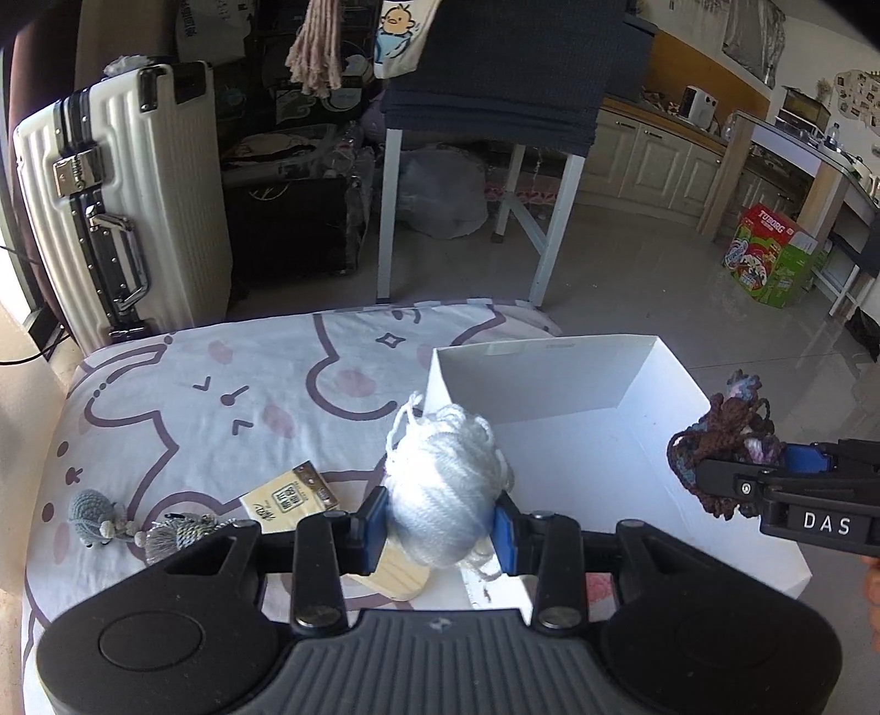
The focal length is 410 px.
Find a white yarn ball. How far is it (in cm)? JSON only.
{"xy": [440, 484], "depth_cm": 12.1}
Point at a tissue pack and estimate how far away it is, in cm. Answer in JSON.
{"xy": [292, 498], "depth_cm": 32.2}
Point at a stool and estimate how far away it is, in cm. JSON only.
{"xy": [486, 131], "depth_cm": 56.9}
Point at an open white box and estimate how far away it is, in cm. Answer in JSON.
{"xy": [578, 385], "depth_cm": 42.7}
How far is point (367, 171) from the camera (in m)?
0.819
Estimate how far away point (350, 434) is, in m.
0.407
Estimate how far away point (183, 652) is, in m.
0.045
